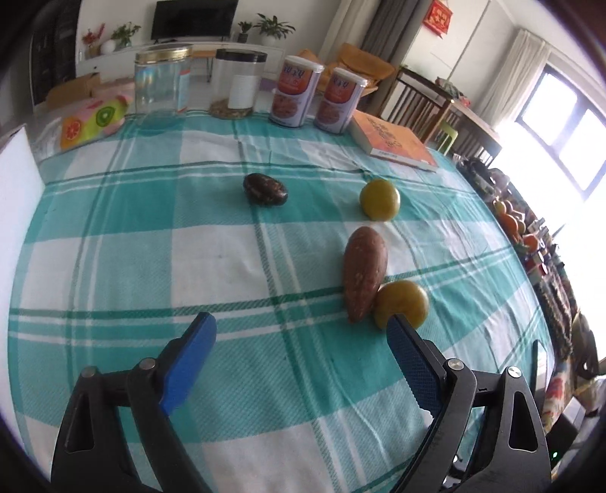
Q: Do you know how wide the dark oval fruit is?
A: roughly 3.1 cm
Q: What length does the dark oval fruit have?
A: roughly 4.6 cm
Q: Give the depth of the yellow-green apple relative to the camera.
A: roughly 16.8 cm
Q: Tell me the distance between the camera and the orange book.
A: roughly 42.0 cm
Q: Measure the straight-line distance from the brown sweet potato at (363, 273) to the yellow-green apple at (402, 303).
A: roughly 4.1 cm
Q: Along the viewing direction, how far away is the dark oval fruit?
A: roughly 21.5 cm
